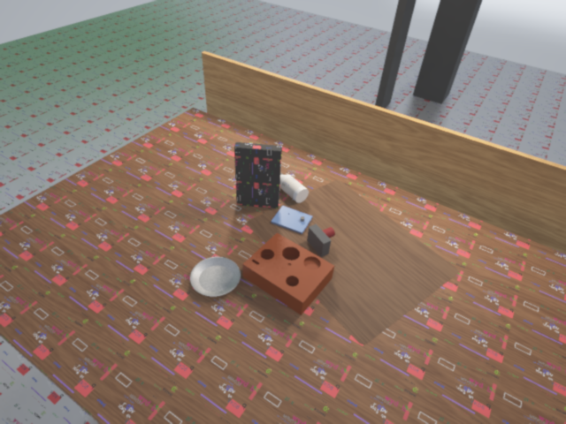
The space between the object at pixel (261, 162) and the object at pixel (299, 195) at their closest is 39 mm.
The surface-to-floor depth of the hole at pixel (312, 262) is 11 mm.
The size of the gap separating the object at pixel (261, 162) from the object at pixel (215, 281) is 243 mm.
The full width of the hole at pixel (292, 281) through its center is 35 mm.
